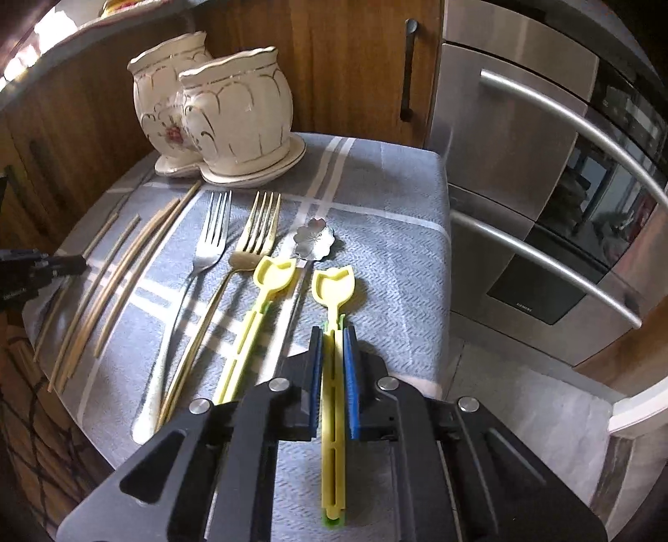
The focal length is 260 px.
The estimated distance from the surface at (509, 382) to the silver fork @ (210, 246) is 78.6 cm.
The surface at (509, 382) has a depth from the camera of 55.6 cm.
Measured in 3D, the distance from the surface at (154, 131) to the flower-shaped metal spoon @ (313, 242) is 19.2 cm.
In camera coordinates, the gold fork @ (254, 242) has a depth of 17.2 cm.
